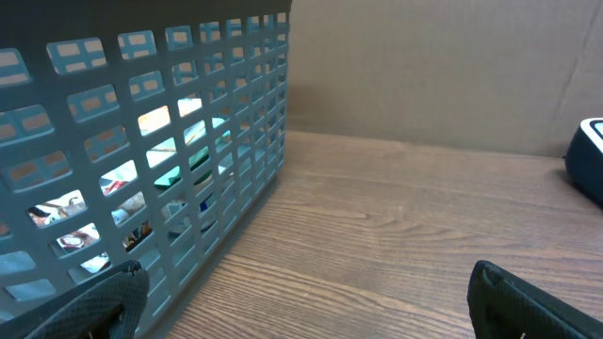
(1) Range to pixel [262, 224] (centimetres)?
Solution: 38.7
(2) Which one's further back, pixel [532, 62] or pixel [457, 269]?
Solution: pixel [532, 62]
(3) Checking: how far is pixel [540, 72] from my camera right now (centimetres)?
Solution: 47.5
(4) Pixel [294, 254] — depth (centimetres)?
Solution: 33.8
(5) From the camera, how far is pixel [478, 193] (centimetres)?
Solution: 43.1
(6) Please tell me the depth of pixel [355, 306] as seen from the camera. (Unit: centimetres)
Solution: 27.9
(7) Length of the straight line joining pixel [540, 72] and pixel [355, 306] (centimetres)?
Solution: 47.0
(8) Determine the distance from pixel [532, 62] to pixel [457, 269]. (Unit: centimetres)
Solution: 37.3
